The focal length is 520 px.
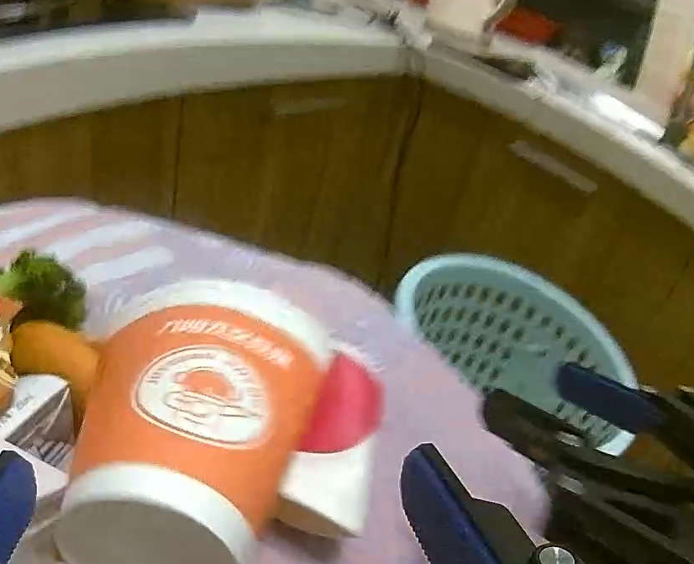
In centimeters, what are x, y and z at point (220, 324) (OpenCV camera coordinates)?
(-4.1, 1.4, 16.6)

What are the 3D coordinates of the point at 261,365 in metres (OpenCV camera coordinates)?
(-0.027, 0.027, 0.162)

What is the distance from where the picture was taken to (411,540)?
218 mm

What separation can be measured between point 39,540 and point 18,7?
0.57 m

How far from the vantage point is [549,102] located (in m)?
0.67

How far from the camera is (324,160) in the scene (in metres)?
0.73

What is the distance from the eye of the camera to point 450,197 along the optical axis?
837 mm

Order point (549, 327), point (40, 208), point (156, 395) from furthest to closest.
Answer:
point (549, 327) > point (40, 208) > point (156, 395)

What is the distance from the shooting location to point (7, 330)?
179 mm

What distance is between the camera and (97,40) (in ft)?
1.22

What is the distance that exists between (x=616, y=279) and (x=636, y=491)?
26.24 inches

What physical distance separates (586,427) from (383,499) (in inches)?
14.34

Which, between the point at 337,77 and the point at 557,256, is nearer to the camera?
the point at 337,77

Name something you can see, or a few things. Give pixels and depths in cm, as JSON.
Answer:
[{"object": "carrot", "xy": [53, 355], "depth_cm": 19.6}, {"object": "orange paper cup", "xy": [196, 426], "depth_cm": 13.1}]

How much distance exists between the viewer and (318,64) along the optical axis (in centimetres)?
58.8

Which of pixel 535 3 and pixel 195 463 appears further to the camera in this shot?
pixel 535 3

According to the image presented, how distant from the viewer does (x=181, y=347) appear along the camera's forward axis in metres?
0.15

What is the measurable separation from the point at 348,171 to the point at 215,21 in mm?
336
